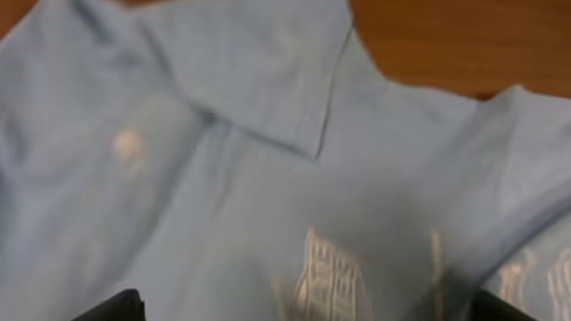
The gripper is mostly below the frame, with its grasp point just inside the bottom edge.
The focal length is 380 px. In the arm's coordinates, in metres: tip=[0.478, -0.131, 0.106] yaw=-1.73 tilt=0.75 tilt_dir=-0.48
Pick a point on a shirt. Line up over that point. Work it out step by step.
Shirt: at (195, 160)
Spot straight below the gripper: (243, 288)
Gap right in the picture: about -0.031 m
Gap up in the picture: about 0.068 m
Picture right, in the arm's axes = (cos(yaw), sin(yaw)) = (cos(-1.73), sin(-1.73)) = (-0.159, -0.987)
Picture up, in the arm's axes = (-sin(yaw), cos(yaw)) = (0.987, -0.159)
Move = gap right * picture right + gap up * picture up = -0.031 * (-0.159, -0.987) + 0.068 * (0.987, -0.159) = (0.072, 0.020) m
Goal = tip + move = (0.478, -0.131) + (0.072, 0.020) = (0.550, -0.111) m
Length of the move = sqrt(0.072^2 + 0.020^2) = 0.075 m
Lined up before the move (within 0.02 m)? 0.075 >= 0.02, so no
